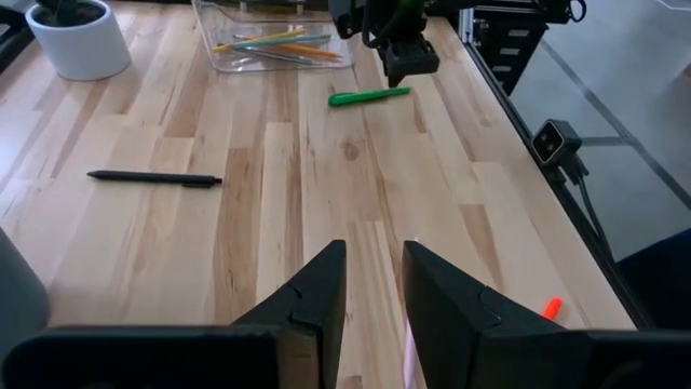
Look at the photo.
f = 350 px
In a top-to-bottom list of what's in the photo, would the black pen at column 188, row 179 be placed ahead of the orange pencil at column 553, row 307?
Yes
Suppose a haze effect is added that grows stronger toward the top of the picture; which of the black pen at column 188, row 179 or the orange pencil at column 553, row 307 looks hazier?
The black pen
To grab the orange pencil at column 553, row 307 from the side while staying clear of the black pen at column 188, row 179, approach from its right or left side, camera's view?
Right
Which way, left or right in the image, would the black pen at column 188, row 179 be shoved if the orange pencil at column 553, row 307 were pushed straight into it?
Left
